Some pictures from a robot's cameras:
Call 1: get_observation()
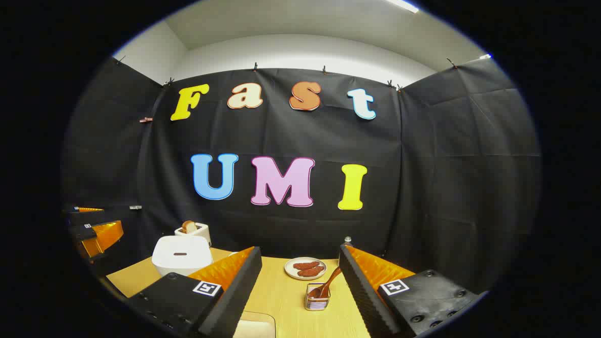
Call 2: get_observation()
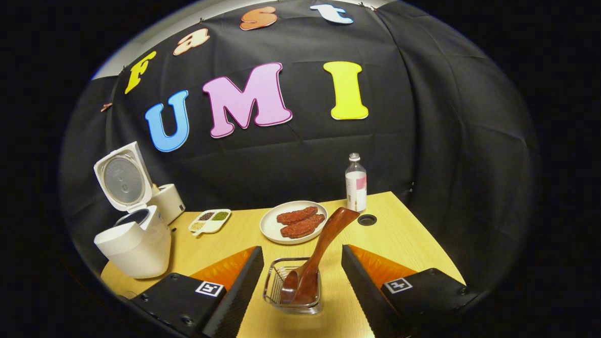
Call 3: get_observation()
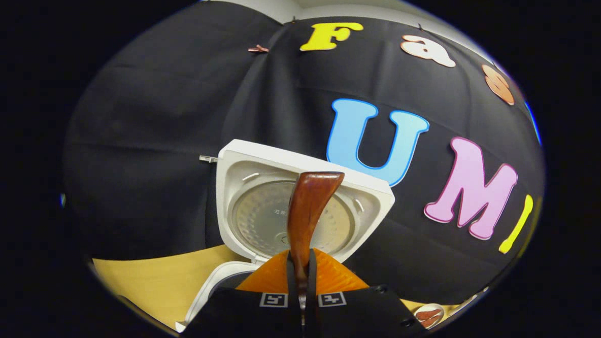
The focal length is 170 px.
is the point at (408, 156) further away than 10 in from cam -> Yep.
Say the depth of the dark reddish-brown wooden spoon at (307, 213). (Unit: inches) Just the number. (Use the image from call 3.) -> 4.1
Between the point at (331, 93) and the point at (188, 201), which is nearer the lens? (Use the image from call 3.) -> point at (331, 93)
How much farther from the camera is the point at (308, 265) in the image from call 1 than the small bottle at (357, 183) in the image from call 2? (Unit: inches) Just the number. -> 9.3
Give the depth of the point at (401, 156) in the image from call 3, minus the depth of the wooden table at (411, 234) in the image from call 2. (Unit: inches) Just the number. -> 5.0
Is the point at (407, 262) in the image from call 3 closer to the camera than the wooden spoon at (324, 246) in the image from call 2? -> Nope.
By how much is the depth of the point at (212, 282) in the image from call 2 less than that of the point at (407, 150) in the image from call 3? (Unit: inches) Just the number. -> 13.9
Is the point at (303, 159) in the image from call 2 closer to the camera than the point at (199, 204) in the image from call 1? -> Yep.
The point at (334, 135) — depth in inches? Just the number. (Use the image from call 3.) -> 20.2
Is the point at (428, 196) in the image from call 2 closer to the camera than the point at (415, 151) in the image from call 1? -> Yep.
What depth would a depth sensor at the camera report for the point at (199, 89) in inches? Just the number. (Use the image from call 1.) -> 34.5
